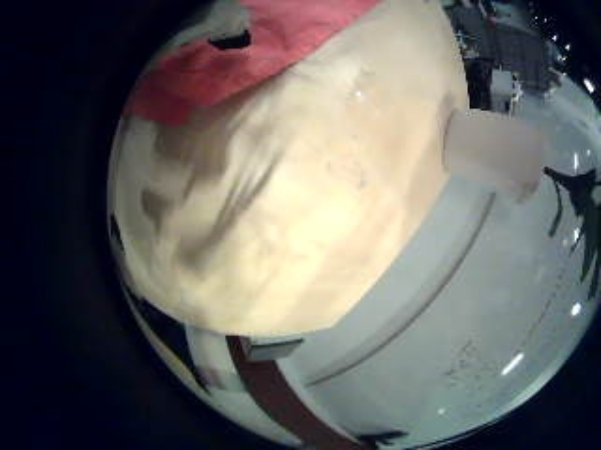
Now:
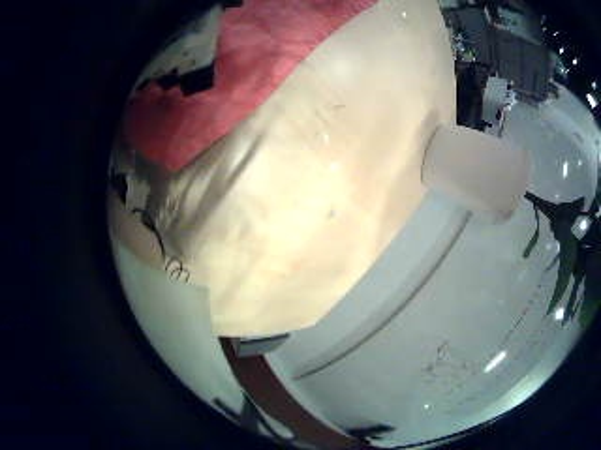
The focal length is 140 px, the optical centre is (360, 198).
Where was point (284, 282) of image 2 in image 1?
[305, 267]
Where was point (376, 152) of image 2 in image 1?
[402, 127]
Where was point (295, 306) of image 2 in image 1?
[313, 301]
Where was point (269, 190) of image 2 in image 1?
[302, 146]
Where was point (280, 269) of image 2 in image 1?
[303, 248]
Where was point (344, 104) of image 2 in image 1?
[374, 76]
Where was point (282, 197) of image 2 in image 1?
[314, 157]
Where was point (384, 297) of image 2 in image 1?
[402, 300]
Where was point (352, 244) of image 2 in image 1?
[377, 228]
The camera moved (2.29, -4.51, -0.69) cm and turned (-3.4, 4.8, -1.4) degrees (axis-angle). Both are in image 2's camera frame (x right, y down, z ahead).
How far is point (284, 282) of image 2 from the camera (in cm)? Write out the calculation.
Same point in image 1: (305, 267)
Lens distortion: too large to triangulate
Depth ≈ 17.4 cm
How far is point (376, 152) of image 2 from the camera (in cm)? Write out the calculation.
Same point in image 1: (402, 127)
Lens distortion: too large to triangulate
Depth ≈ 17.9 cm
